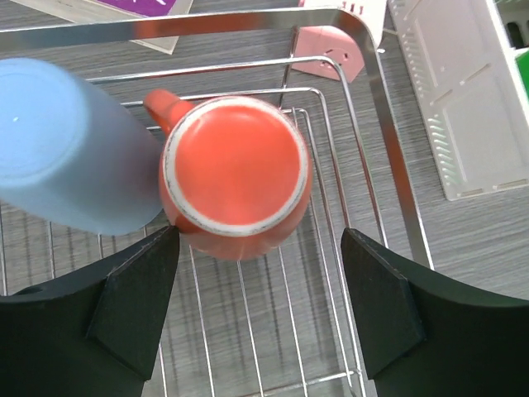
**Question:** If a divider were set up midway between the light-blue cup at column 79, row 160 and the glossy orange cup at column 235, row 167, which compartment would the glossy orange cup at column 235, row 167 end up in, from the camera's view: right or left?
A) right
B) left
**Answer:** A

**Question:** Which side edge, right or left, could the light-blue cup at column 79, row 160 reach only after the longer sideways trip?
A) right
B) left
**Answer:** A

